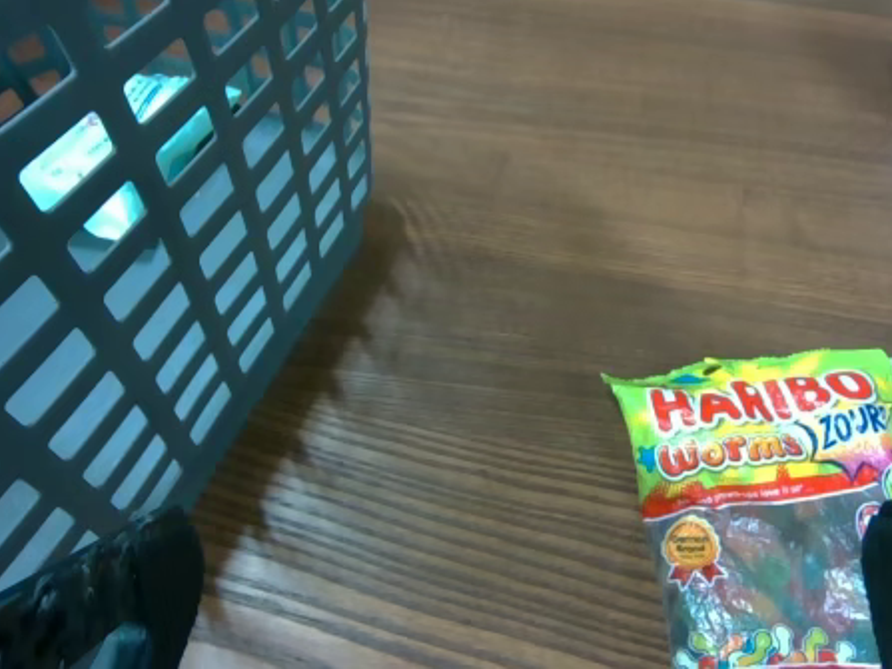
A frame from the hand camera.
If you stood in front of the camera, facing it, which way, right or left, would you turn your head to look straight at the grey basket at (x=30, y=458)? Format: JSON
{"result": "right"}
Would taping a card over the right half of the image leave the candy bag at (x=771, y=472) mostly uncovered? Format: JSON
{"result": "no"}
